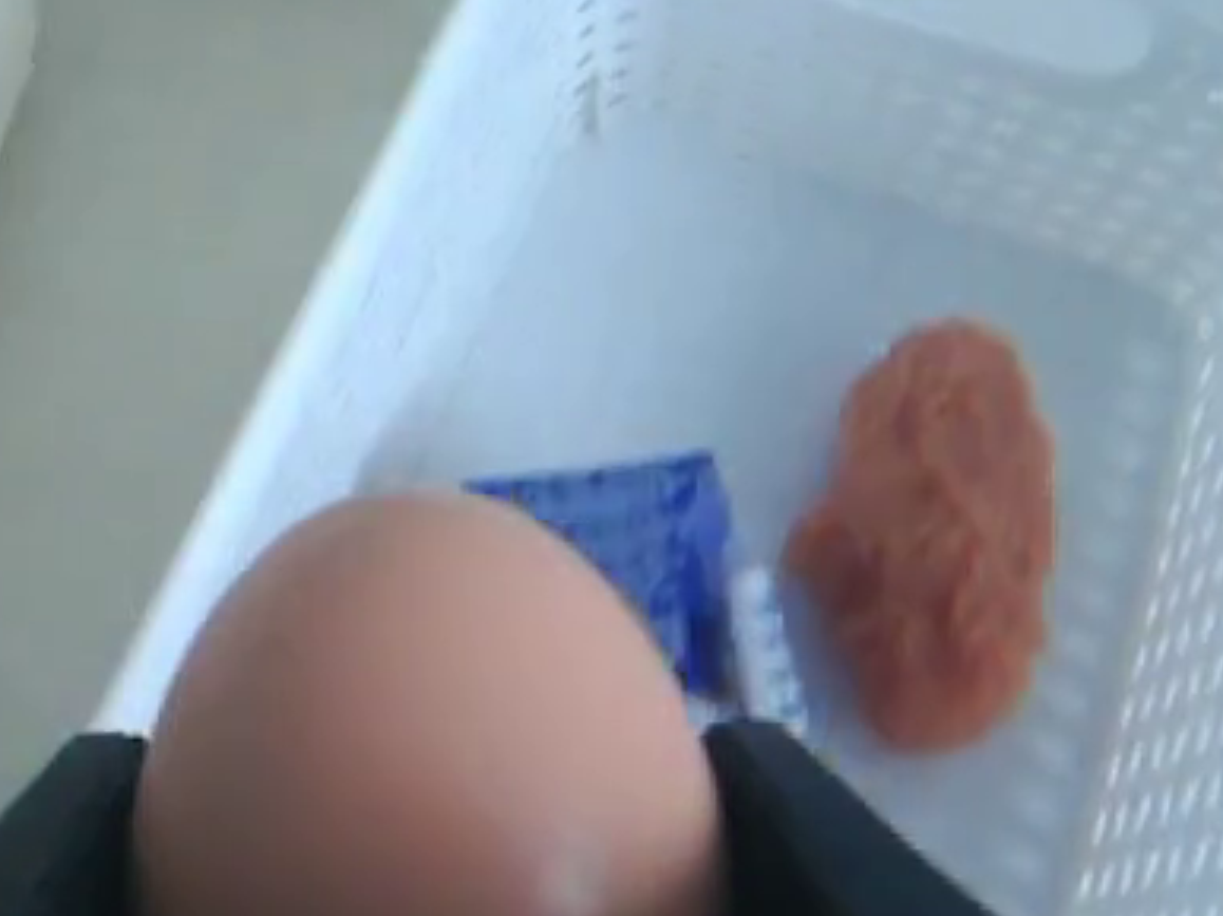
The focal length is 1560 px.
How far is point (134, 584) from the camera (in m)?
0.287
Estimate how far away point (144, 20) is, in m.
0.333
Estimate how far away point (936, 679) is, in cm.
25.0
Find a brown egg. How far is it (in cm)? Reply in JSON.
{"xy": [432, 873], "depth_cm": 8.9}
